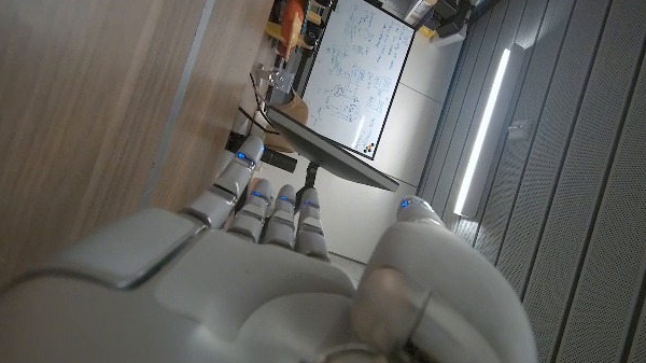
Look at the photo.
Query: What's nearer the camera in this picture, the surface at 401,128 or the surface at 490,170?
1. the surface at 490,170
2. the surface at 401,128
Result: 1
Query: Range to the surface at 118,172?
1. 0.1 meters
2. 0.2 meters
Result: 2
Query: What depth would a depth sensor at the camera report for the surface at 570,113?
1. 2.1 meters
2. 1.4 meters
Result: 2
Query: Compute the depth of the surface at 520,86 in camera coordinates.
1. 2.8 meters
2. 1.7 meters
Result: 2
